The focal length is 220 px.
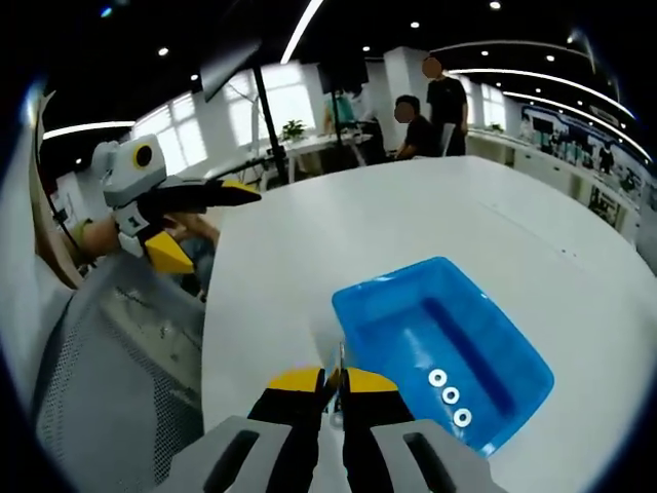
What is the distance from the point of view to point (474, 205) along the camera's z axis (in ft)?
1.296

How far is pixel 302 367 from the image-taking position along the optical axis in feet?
0.618

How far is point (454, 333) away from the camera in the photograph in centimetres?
18.2

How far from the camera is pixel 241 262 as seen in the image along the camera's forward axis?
0.350 m

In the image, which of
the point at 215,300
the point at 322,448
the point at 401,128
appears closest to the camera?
the point at 322,448

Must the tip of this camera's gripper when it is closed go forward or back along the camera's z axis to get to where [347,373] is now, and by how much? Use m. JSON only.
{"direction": "back", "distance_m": 0.030}

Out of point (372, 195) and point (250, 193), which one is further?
point (372, 195)

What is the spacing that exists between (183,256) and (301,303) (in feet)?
0.504

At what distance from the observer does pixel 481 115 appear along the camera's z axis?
339.7 centimetres

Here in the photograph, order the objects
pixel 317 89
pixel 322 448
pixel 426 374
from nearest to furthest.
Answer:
pixel 322 448, pixel 426 374, pixel 317 89

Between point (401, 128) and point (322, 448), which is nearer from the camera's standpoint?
point (322, 448)

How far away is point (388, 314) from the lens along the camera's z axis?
0.214 m

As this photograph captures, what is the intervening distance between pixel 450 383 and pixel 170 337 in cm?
30.5

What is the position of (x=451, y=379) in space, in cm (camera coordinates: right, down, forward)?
(10.3, 10.0, 14.8)

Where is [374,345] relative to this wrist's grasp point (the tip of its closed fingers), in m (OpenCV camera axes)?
(0.036, 0.015, 0.067)

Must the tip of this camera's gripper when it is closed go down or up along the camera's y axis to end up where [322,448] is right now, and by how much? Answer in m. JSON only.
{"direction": "down", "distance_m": 0.081}

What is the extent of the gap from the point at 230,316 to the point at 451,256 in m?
0.312

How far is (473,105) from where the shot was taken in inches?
128.17

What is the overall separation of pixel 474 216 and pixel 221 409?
50.1 centimetres

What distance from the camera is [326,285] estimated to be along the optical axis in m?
0.275

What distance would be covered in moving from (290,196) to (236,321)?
427 mm

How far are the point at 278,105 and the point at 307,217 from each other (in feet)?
13.002

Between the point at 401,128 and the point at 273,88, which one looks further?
the point at 401,128

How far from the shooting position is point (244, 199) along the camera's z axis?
0.727ft

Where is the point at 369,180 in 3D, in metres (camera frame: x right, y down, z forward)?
(0.111, -0.247, 0.604)

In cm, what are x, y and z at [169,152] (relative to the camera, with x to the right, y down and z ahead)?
(-308.4, -213.1, 289.8)

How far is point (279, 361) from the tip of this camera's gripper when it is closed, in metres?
0.096
